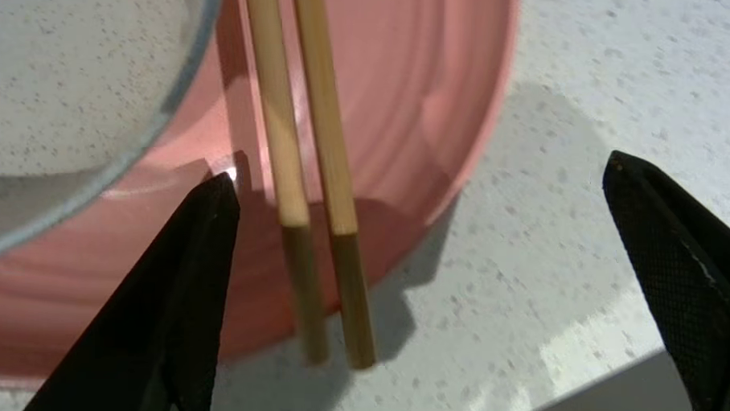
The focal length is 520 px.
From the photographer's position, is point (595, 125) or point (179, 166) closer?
point (179, 166)

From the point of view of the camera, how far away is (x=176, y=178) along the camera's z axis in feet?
0.483

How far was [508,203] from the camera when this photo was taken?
0.179 meters

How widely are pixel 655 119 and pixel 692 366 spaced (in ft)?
0.428

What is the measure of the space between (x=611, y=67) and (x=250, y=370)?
16.5 cm

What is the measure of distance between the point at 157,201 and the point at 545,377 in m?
0.145

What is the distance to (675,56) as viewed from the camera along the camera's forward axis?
20.3cm

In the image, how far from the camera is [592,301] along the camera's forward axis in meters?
0.194

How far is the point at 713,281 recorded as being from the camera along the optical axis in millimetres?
90

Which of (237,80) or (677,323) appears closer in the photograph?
(677,323)

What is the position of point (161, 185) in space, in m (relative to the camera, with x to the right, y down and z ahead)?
(-0.056, -0.005, 0.146)

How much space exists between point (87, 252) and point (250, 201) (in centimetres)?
4.5

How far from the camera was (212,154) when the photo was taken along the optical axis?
0.149 m

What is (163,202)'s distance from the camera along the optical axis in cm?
14.6

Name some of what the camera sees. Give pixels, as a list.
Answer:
- cream bowl (14,44)
- chopsticks (332,149)
- pink plate (426,60)

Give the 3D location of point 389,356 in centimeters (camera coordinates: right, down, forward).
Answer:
(0.8, 4.9, 16.7)

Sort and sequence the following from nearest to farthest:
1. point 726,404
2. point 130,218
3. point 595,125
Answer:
point 726,404, point 130,218, point 595,125

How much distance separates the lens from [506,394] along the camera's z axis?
182 mm
